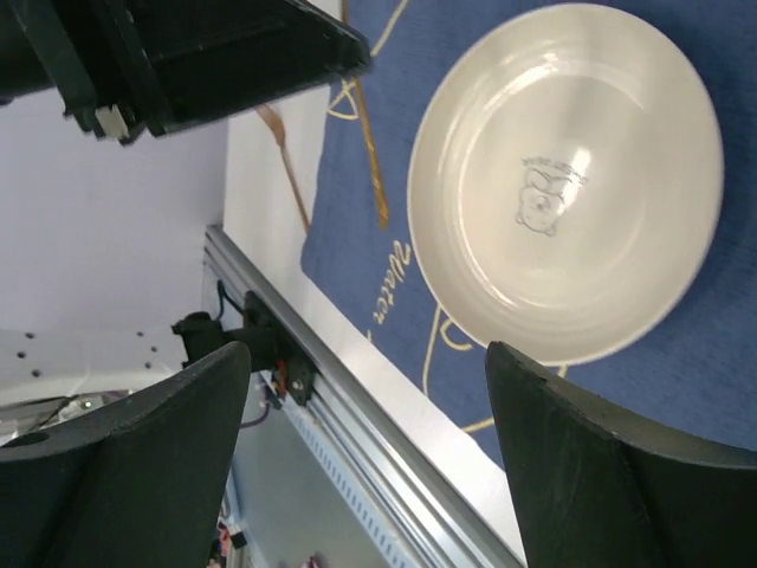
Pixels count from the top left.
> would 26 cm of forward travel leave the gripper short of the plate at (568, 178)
no
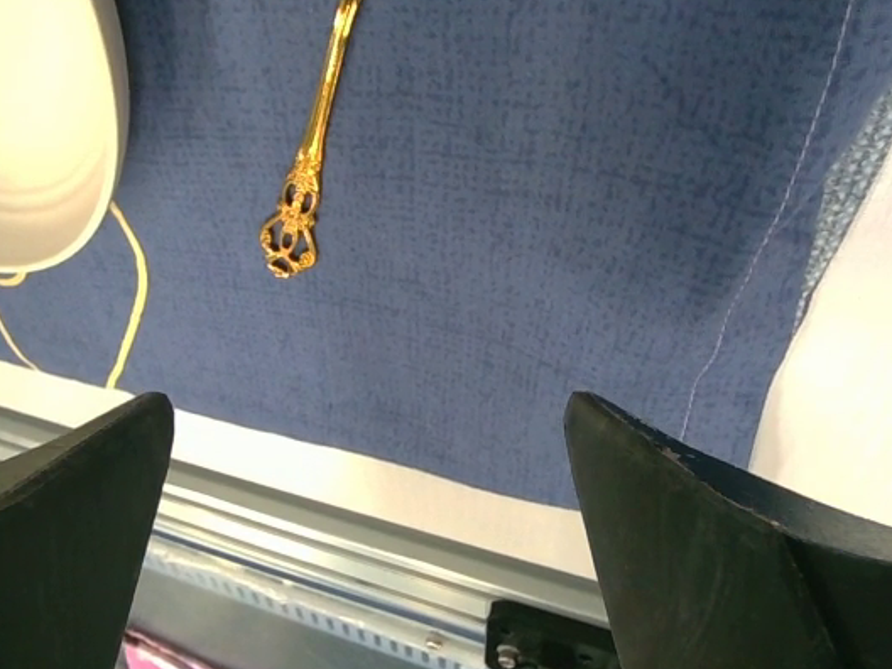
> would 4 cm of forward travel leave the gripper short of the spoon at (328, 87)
yes
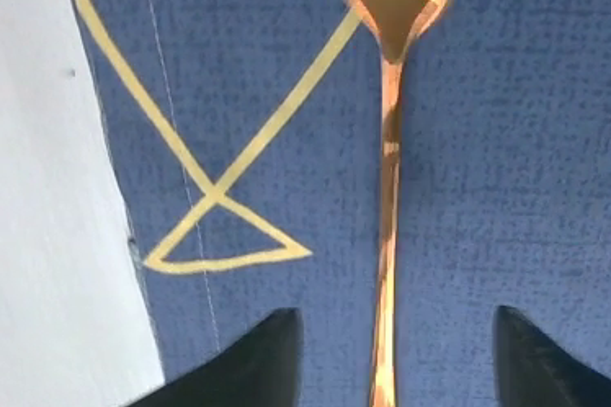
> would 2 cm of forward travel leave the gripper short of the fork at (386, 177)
yes
